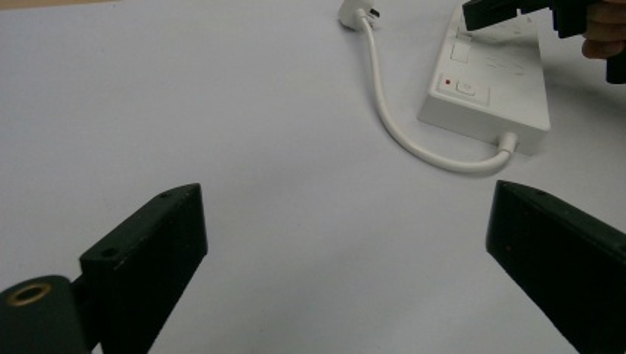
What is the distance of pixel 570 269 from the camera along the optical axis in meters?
0.065

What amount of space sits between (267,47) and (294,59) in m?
0.032

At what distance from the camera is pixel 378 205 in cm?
19.1

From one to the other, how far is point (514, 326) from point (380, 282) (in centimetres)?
6.5

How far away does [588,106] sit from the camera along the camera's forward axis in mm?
283

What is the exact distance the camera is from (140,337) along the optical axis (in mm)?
68

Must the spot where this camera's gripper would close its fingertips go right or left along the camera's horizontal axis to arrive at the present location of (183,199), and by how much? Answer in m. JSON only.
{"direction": "left", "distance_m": 0.044}

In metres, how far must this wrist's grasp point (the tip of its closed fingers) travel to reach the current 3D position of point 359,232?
0.071

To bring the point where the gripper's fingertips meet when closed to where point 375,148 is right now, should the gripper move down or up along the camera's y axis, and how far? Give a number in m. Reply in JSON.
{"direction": "up", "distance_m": 0.028}

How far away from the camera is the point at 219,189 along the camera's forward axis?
18.9 centimetres

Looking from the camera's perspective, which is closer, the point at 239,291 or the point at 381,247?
the point at 239,291

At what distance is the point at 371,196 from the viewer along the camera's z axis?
19.5 cm

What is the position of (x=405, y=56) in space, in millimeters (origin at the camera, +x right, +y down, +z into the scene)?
(90, -118, 314)

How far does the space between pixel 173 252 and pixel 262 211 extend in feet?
0.334

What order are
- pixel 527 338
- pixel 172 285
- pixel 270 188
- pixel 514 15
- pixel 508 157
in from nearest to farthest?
pixel 172 285 < pixel 527 338 < pixel 270 188 < pixel 508 157 < pixel 514 15

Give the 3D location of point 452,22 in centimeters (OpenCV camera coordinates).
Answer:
(14.0, -15.5, 31.9)

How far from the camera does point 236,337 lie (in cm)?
13.8

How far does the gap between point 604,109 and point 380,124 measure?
21.3 centimetres

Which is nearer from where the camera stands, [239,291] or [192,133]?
[239,291]

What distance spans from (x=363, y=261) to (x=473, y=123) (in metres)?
0.139

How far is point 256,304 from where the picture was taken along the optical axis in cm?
14.8

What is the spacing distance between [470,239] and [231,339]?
136 millimetres

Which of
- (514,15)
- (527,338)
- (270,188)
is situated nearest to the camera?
(527,338)

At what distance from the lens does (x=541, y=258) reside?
7.2cm

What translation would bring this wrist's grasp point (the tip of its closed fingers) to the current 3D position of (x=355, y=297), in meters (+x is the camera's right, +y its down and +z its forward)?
(0.011, 0.050, 0.040)

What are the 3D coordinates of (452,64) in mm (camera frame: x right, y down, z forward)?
(114, -93, 262)
